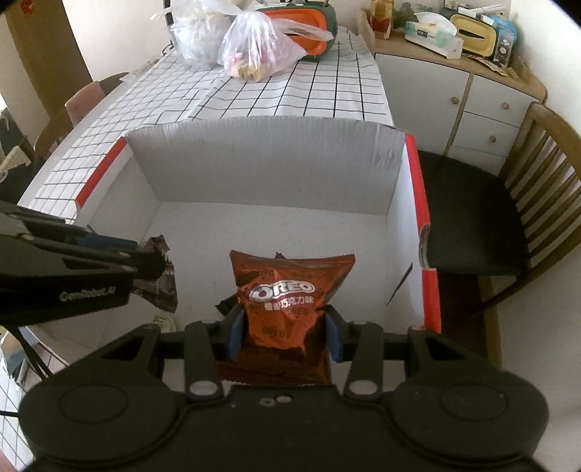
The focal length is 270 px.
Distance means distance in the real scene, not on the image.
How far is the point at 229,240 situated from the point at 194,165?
8.5 cm

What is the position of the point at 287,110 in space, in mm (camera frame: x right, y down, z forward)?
(3, -219, 396)

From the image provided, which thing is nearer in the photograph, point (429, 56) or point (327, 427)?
point (327, 427)

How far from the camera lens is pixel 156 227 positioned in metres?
0.292

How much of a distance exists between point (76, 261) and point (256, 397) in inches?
3.52

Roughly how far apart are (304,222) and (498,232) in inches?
26.37

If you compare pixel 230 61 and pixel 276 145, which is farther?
pixel 230 61

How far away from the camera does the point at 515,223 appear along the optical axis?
1.988 ft

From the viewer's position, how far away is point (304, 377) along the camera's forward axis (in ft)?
0.383

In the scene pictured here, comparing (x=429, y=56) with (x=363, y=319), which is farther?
(x=429, y=56)

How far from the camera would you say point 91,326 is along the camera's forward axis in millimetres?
208

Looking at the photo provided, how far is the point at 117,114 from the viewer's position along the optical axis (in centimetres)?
50.1

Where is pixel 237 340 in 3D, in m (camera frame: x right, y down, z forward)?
(-0.020, 0.039, 0.107)

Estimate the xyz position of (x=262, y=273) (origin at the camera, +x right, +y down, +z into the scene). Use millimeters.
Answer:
(-12, 15, 147)

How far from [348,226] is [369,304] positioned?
0.083 metres

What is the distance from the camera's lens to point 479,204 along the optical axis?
2.134 feet

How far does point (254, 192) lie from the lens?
0.276 meters

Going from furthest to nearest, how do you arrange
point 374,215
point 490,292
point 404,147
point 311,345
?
point 490,292, point 374,215, point 404,147, point 311,345

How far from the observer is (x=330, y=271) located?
0.147 metres

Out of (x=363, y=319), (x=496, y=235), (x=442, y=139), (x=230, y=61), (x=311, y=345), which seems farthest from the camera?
(x=442, y=139)

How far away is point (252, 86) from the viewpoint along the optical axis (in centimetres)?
47.2

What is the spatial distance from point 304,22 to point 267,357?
23.63 inches

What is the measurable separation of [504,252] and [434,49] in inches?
23.37
